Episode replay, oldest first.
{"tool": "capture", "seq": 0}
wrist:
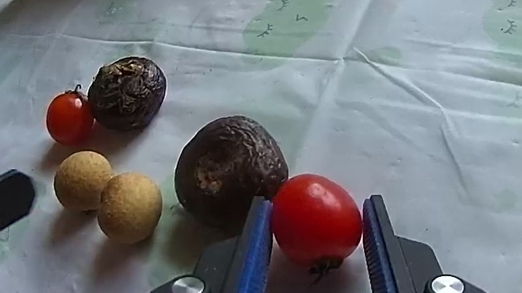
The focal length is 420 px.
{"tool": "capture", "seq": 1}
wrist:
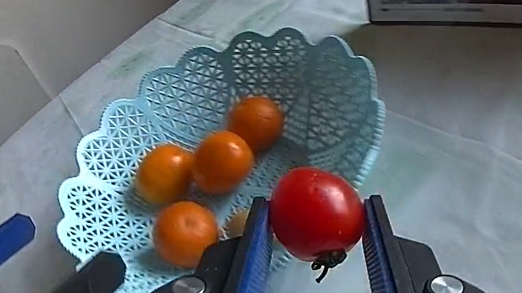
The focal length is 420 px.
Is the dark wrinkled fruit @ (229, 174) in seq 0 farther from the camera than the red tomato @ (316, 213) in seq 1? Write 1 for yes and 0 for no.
1
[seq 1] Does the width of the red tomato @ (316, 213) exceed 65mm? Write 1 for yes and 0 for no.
0
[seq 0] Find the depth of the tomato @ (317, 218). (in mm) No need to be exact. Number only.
110
